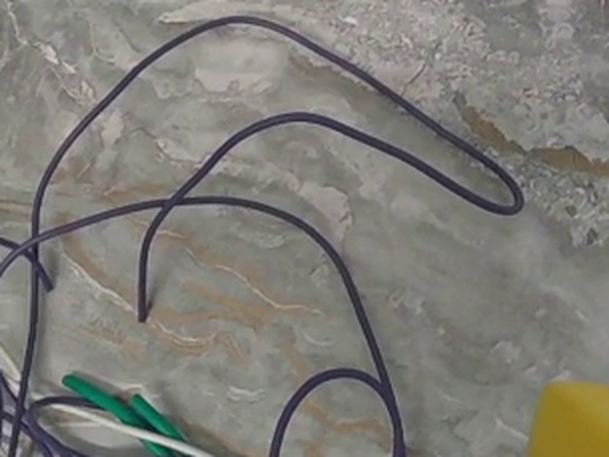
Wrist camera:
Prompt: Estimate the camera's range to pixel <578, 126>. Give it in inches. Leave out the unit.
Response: 7.2

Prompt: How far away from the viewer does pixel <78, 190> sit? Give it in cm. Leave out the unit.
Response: 20.1

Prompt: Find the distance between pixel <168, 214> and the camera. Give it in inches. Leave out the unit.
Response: 7.7

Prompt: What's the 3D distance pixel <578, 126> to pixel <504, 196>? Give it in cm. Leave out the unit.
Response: 2.3

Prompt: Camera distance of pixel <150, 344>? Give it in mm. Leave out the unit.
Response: 190

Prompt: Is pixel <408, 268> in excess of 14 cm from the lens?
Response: Yes.

